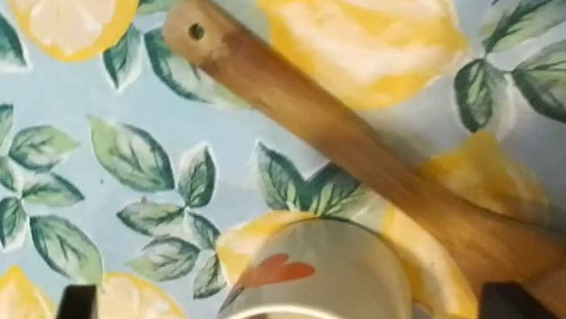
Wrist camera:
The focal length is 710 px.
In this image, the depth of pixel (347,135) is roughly 31.8 cm.
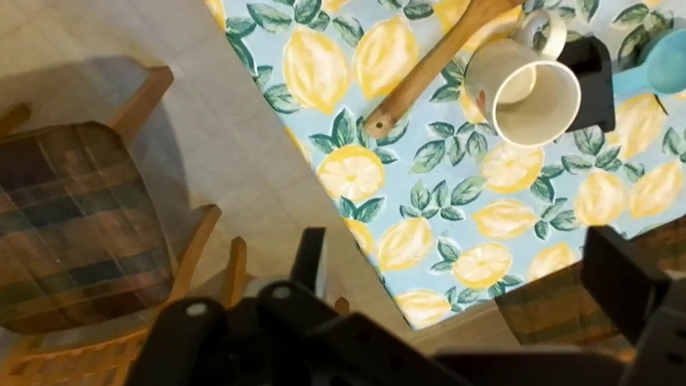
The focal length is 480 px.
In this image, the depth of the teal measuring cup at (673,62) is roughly 49.4 cm.
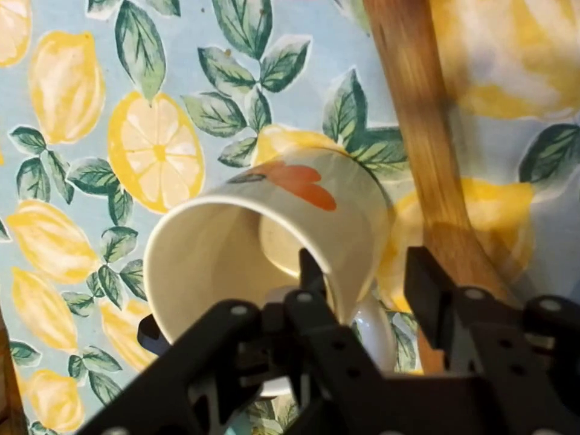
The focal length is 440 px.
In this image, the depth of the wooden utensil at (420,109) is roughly 19.4 cm.
